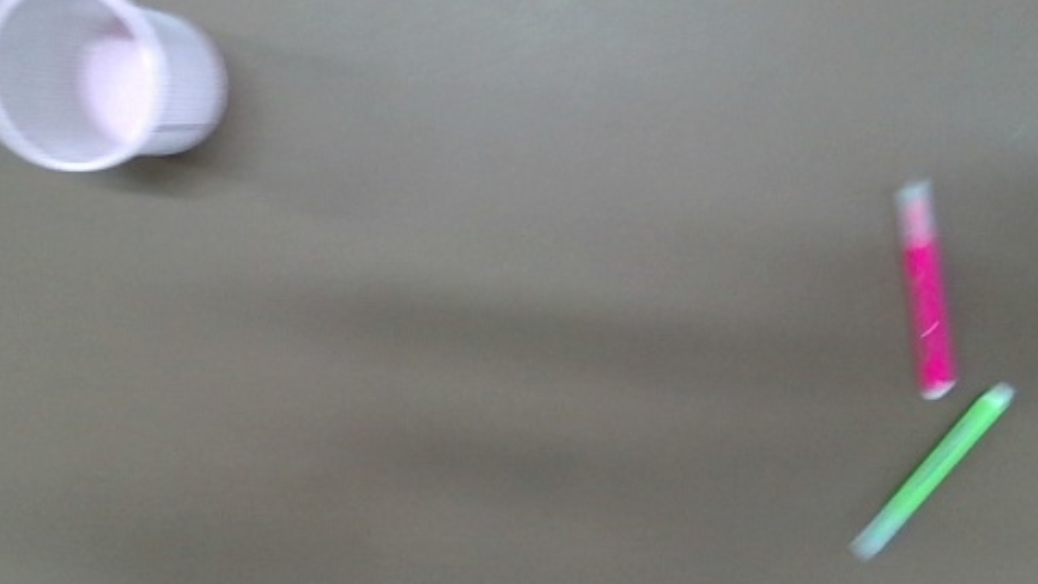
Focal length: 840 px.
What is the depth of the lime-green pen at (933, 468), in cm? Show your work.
True size ≈ 14.4 cm
Opposite edges: (856, 556), (1009, 384)
Apparent size = √((1009 − 856)² + (556 − 384)²) = 230 px
Depth = focal length × true size / apparent size = 840 × 14.4 / 230 = 52.6 cm
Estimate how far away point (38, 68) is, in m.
0.441
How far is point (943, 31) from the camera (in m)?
0.473
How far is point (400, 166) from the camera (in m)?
0.499
